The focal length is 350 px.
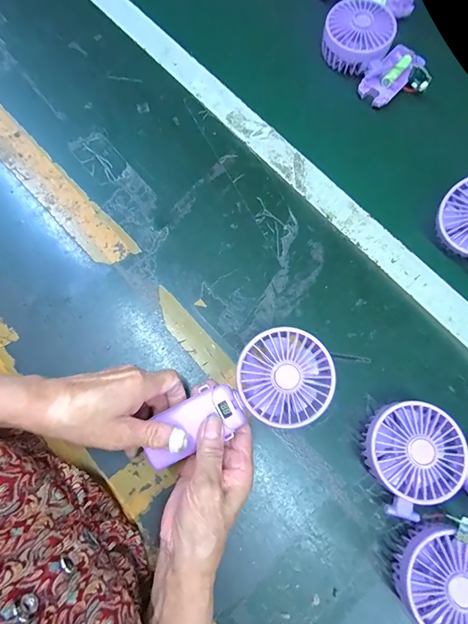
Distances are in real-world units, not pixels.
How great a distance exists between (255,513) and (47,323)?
0.971 ft

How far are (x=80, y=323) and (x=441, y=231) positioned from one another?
41.4 centimetres

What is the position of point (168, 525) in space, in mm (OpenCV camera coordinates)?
(-53, 171, 277)

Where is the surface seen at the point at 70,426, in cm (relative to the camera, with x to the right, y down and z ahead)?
(-12.4, 8.7, 26.2)

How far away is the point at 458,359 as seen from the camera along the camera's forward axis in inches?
15.06

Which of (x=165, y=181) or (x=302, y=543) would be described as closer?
(x=302, y=543)

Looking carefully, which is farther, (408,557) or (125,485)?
(125,485)

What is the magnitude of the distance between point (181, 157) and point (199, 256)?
0.141 metres

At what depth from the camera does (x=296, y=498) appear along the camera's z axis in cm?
34.5

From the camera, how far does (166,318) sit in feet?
1.273

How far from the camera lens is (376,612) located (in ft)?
1.050

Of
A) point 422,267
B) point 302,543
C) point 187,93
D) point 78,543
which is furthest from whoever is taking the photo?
point 187,93

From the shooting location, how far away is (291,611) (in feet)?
1.046

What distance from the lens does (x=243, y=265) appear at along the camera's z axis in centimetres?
41.1

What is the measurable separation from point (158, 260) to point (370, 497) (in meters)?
0.336

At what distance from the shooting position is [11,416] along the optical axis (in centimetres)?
25.6

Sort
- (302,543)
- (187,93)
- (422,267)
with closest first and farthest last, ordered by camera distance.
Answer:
(302,543) < (422,267) < (187,93)

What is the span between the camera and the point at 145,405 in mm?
329

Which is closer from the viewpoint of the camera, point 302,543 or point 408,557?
point 408,557

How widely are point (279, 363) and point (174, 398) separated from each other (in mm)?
105

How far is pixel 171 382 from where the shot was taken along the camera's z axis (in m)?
0.312

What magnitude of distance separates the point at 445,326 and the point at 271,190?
0.253 metres

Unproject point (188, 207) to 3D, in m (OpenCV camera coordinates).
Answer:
(-0.056, -0.128, 0.429)
